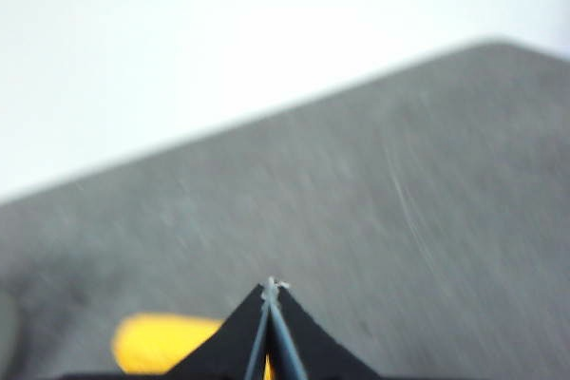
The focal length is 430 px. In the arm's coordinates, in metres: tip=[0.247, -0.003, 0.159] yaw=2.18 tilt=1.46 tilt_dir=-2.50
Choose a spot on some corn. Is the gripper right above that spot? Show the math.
Corn: pixel (157, 341)
Where the gripper would land: below the picture
Error right in the picture: about -0.117 m
Error up in the picture: about 0.122 m
Picture right, in the arm's axes = (cos(yaw), sin(yaw)) = (cos(2.18), sin(2.18)) = (-0.572, 0.820)
Picture up, in the arm's axes = (-sin(yaw), cos(yaw)) = (-0.820, -0.572)
Move = error right * picture right + error up * picture up = -0.117 * (-0.572, 0.820) + 0.122 * (-0.820, -0.572) = (-0.033, -0.166) m
New position = tip + move = (0.247, -0.003) + (-0.033, -0.166) = (0.214, -0.169) m
Distance to move = sqrt((-0.033)^2 + (-0.166)^2) = 0.169 m
Lined up (within 0.02 m)? 0.169 >= 0.02, so no
